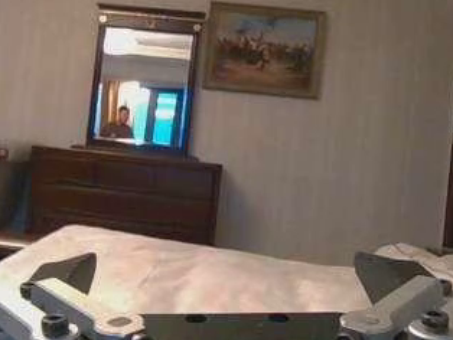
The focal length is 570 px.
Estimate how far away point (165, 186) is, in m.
3.37
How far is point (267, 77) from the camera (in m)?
3.88
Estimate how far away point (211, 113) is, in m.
3.88
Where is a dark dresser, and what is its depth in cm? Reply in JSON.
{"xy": [146, 195], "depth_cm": 337.2}
